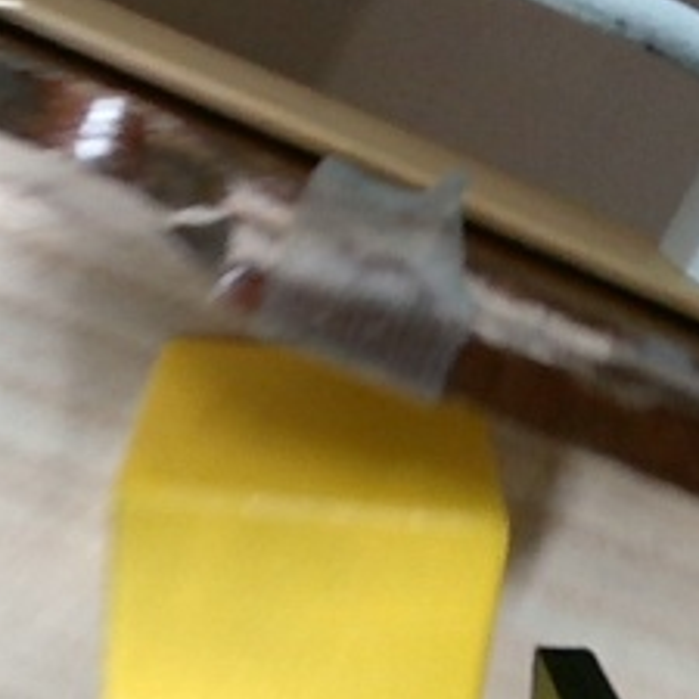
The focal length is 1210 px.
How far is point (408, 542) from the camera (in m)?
0.167
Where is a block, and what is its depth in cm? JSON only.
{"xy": [312, 529], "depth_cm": 16.7}
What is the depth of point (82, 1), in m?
0.175
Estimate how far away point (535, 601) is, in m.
0.226
